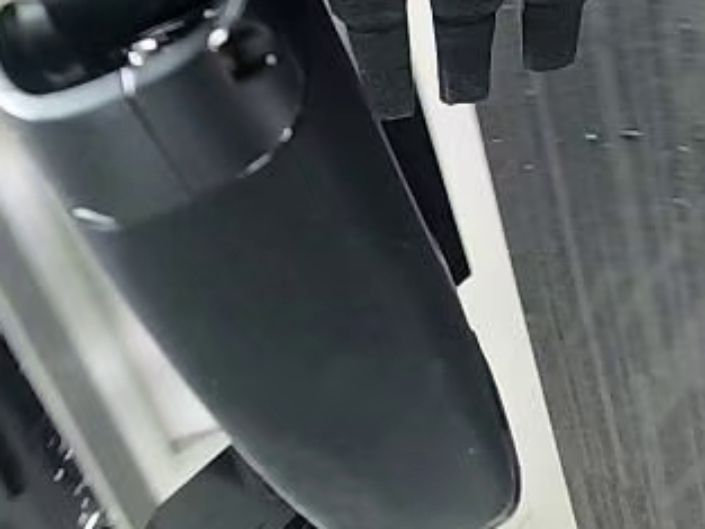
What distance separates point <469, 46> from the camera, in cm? 15.7
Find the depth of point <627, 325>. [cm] 88.8
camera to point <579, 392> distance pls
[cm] 100.4
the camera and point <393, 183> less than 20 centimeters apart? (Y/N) Y.
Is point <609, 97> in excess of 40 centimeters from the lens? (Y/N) Y.
